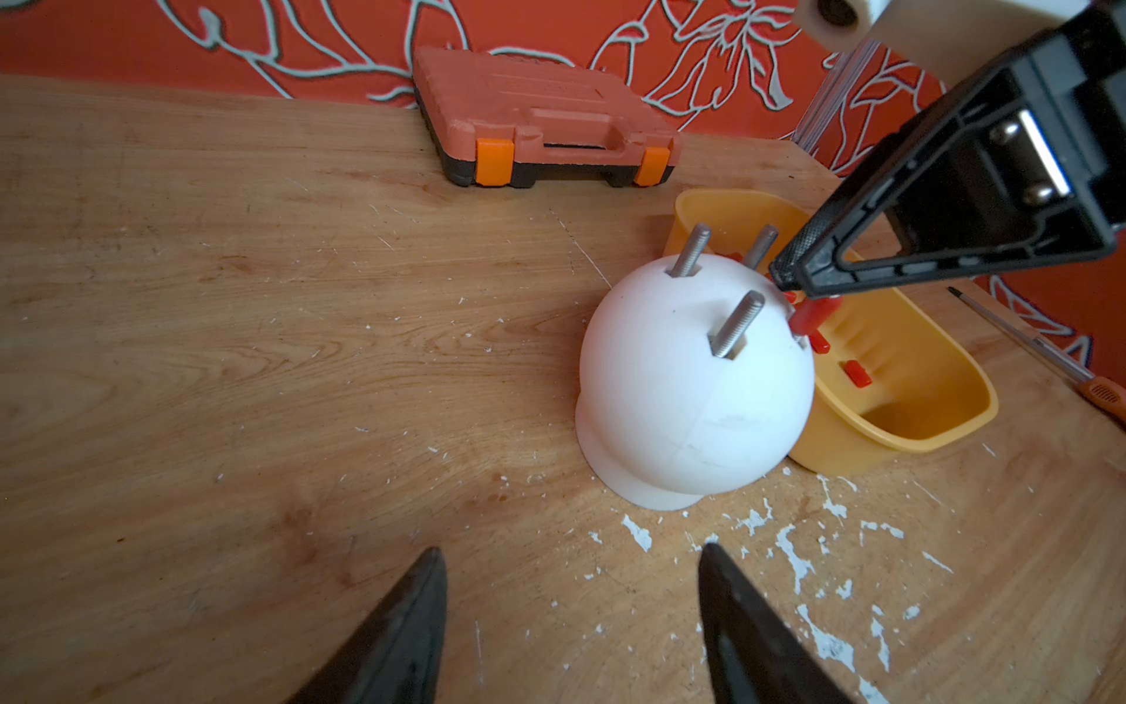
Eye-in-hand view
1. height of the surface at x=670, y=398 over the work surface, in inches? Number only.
3.6
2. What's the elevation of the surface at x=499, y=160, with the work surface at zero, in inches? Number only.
1.2
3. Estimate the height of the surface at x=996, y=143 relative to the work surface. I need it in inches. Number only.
7.4
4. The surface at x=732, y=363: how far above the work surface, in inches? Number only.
4.2
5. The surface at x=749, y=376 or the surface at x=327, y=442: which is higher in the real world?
surface at x=749, y=376
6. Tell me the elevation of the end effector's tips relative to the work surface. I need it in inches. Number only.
4.3
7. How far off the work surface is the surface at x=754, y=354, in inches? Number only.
4.3
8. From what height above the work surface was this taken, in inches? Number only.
8.3
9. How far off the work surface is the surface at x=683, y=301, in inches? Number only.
4.4
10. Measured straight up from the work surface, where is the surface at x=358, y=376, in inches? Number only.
0.0
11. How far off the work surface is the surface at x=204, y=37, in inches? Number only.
1.3
